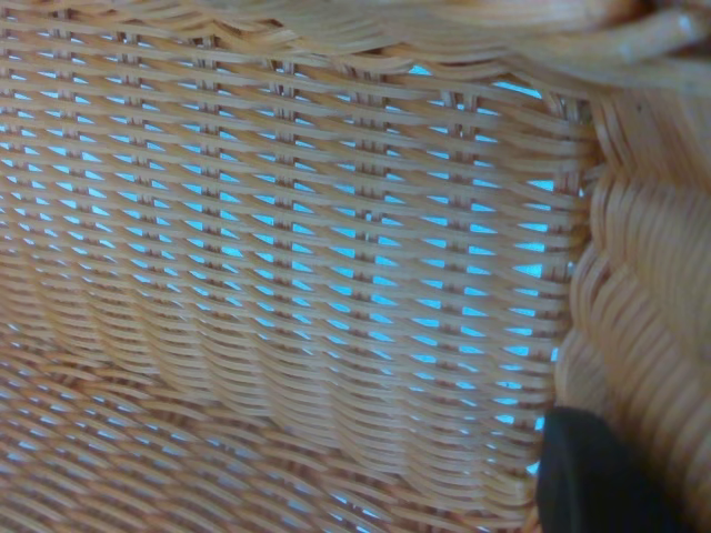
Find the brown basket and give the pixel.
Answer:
(278, 243)

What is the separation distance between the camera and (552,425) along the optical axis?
11.8 centimetres

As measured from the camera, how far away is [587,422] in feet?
0.372
